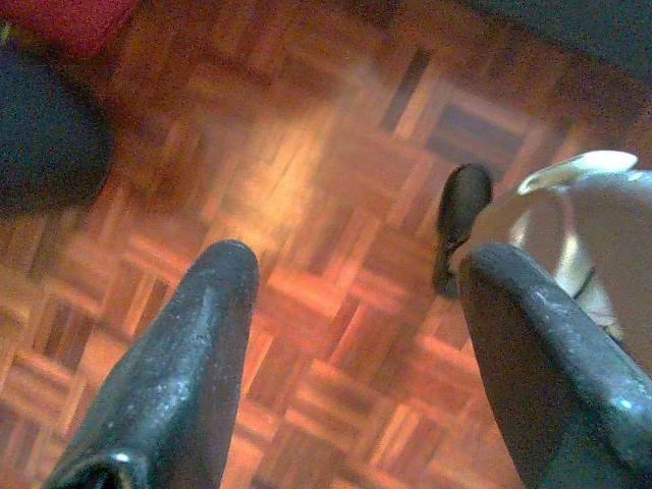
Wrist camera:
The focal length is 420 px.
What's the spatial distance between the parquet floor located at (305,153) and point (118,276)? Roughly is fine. 0.38 metres
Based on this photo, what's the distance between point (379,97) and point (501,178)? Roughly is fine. 0.22 metres
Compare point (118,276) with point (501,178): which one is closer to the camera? point (501,178)
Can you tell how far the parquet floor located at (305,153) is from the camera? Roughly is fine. 0.63 metres
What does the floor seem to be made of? It seems to be made of wood.
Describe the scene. Two dark gripper fingers point down over a reddish-brown parquet floor with a bright patch of light on it. To the right are a dark elongated object and a pale, rounded item with a white edge. Something red is in the top left corner, with a dark rounded shape below it.
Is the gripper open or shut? The gripper is open.
